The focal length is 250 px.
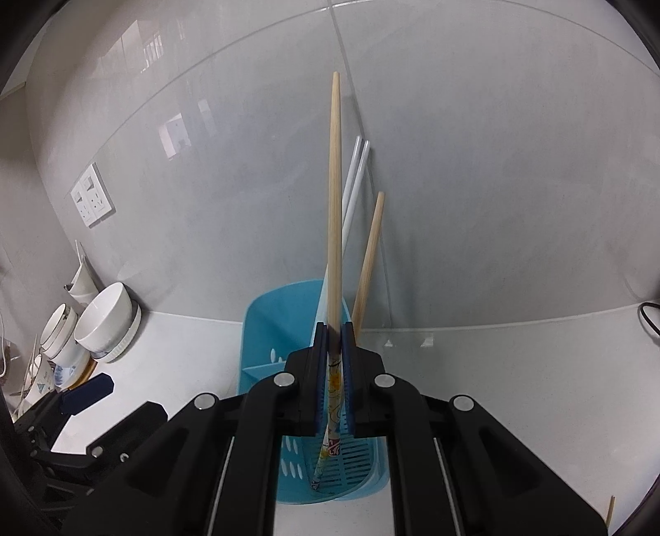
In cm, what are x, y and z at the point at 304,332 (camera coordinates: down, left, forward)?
(5.5, 2.8, 21.8)

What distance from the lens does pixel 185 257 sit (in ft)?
0.967

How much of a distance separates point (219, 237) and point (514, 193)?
28.9 cm

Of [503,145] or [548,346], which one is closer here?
[503,145]

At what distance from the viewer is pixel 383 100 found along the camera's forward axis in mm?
144

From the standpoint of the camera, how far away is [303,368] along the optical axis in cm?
8.5

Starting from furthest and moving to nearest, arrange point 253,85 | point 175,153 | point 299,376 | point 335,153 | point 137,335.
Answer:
point 137,335 > point 175,153 > point 253,85 > point 335,153 > point 299,376

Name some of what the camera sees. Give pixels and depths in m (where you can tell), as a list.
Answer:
- long wooden chopstick (335, 186): 0.127 m
- black cable (647, 318)

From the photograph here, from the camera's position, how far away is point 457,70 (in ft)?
0.381

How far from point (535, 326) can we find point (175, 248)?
47.0 cm

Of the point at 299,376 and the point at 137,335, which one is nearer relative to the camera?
the point at 299,376

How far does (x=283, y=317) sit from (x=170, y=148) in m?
0.204

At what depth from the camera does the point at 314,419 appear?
0.063 metres

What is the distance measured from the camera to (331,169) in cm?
12.8

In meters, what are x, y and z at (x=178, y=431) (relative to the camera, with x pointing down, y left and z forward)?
(0.045, 0.043, 0.049)

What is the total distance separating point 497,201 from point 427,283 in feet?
0.342

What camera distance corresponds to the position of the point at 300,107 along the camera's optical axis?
0.520 ft

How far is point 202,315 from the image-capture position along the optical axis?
382 millimetres
